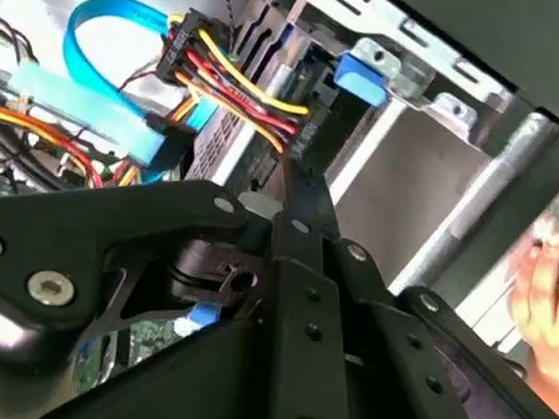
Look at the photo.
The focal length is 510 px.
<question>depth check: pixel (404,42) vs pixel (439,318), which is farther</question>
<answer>pixel (404,42)</answer>
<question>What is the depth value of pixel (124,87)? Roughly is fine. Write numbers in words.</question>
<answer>thirty-one centimetres</answer>
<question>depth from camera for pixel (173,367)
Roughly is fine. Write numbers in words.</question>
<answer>seven centimetres</answer>
